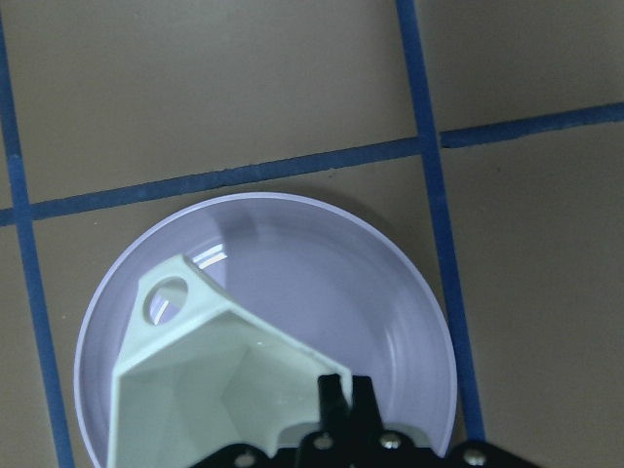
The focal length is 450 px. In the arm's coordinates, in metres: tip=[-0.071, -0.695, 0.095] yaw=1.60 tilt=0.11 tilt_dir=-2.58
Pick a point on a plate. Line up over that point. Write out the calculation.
Plate: at (299, 262)
Spot straight below the gripper: (346, 336)
Gap right in the picture ≈ -0.026 m
Gap up in the picture ≈ 0.042 m
Picture right, in the arm's axes = (cos(yaw), sin(yaw)) = (cos(1.60), sin(1.60)) = (-0.029, 1.000)
Picture up, in the arm's axes = (-sin(yaw), cos(yaw)) = (-1.000, -0.029)
Move = gap right × picture right + gap up × picture up = -0.026 × (-0.029, 1.000) + 0.042 × (-1.000, -0.029) = (-0.041, -0.027) m
Target = tip + move = (-0.071, -0.695) + (-0.041, -0.027) = (-0.112, -0.722) m
Distance to move = √((-0.041)² + (-0.027)²) = 0.049 m
Lined up before moving (within 0.02 m)? 0.049 ≥ 0.02, so no
